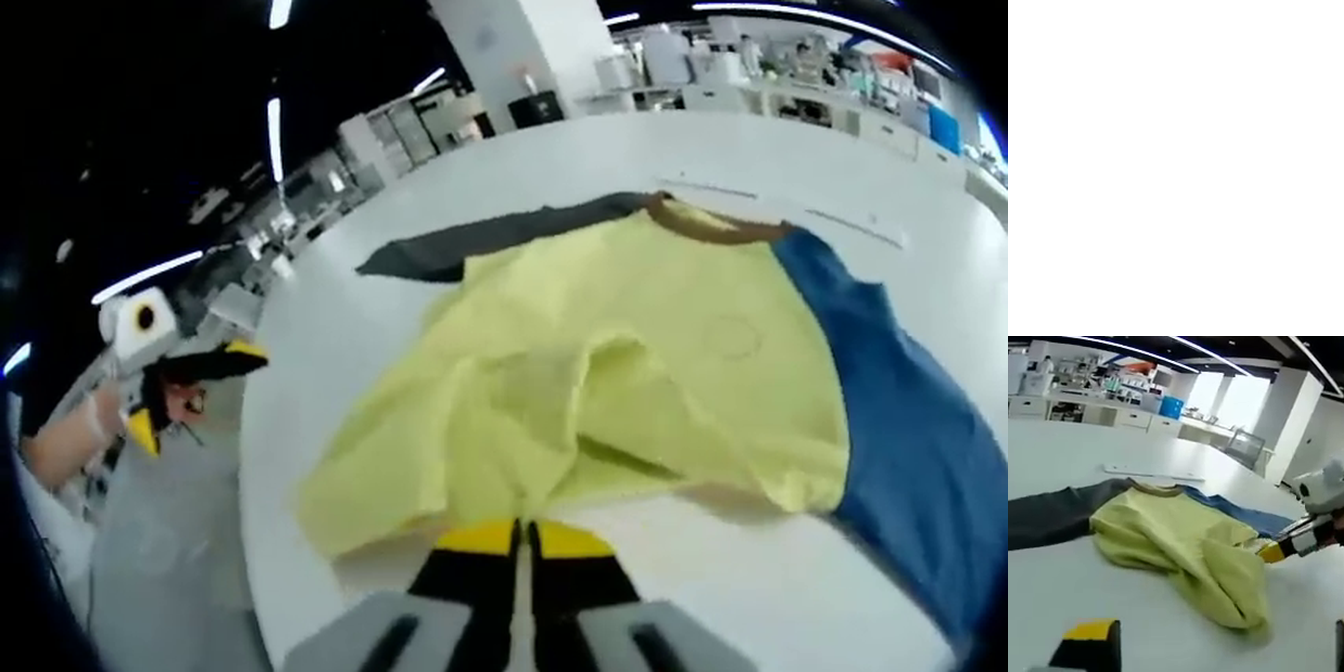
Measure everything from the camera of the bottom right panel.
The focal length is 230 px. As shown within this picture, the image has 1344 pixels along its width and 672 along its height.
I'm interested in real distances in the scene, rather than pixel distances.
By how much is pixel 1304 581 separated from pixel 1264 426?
14.889ft

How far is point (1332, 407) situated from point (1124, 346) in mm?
5785

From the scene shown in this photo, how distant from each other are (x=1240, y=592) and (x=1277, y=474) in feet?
15.38

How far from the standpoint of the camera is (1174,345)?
531.0 cm

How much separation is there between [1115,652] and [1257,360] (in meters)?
5.72

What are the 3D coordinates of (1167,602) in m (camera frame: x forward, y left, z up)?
(0.233, 0.012, -0.105)

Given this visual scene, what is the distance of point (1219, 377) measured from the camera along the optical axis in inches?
232.04

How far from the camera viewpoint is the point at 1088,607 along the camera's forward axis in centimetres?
20.0

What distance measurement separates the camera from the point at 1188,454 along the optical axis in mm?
921

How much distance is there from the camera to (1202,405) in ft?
20.73

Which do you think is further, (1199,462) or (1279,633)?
(1199,462)

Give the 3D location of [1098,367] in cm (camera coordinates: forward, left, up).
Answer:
(508.6, 226.6, 361.6)

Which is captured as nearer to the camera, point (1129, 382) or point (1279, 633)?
point (1279, 633)

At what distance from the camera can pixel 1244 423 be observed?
518.2 cm

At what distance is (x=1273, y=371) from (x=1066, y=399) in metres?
4.63

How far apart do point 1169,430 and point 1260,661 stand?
8.574ft

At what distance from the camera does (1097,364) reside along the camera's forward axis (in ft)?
17.21

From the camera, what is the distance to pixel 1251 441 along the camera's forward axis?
296.2 centimetres

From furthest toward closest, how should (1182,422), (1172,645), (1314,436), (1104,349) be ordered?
(1104,349)
(1314,436)
(1182,422)
(1172,645)

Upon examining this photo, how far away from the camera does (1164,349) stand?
18.973 ft

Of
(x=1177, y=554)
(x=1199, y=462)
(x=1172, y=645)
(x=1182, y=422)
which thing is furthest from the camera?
(x=1182, y=422)

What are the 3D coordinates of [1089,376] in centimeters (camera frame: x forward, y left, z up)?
(499.1, 241.4, 329.9)
